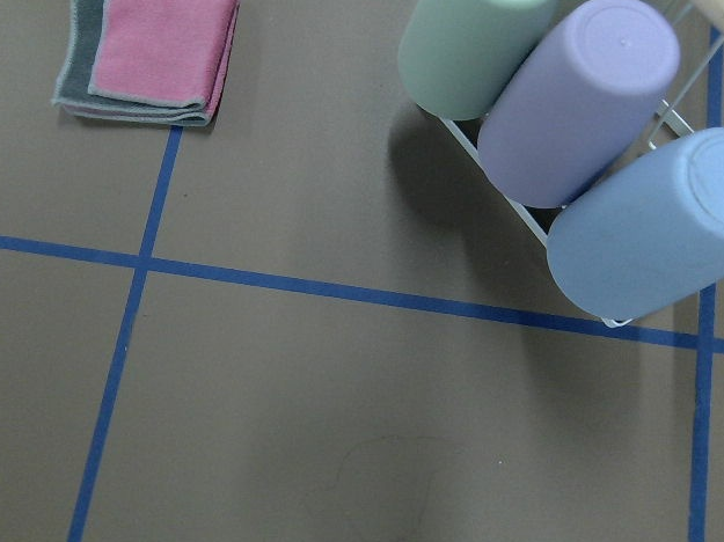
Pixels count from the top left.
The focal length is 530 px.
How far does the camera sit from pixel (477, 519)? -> 0.350 m, roughly.
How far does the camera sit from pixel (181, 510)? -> 0.368 m, roughly.
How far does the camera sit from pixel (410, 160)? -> 0.401 m, roughly.
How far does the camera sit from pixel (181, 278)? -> 0.399 m, roughly.
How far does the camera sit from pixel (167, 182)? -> 0.415 m, roughly.
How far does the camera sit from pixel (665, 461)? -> 0.346 m, roughly.
